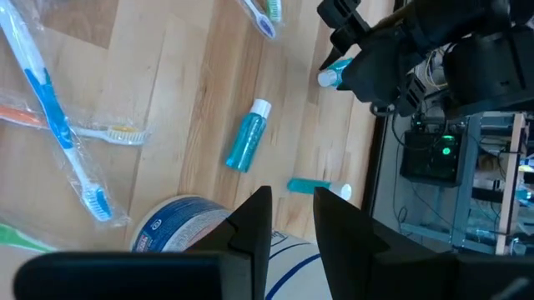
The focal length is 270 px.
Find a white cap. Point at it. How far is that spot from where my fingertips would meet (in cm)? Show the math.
Where the fingertips would meet: pixel (293, 197), depth ≈ 10.9 cm
White cap: pixel (345, 191), depth ≈ 34.4 cm
Forward = object depth − fingertip depth = 34.4 − 10.9 = 23.5 cm
Right of the fingertips ≈ 9.0 cm
Down from the fingertips ≈ 3.2 cm
Straight-line distance = √(forward² + right² + down²) = √(23.5² + 9.0² + 3.2²) = 25.4 cm
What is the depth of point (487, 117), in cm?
276.8
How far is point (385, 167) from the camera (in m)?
2.703
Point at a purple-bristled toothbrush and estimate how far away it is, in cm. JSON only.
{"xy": [264, 23], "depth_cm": 33.3}
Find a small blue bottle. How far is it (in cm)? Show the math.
Pixel: (254, 122)
Edge pixels: (236, 169), (264, 100)
Apparent span = √((264 − 236)² + (169 − 100)²) = 74 px
Actual span ≈ 9.1 cm
Depth = focal length × actual span / apparent span = 270 × 9.1 / 74 = 33.2 cm
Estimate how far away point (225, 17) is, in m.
0.306
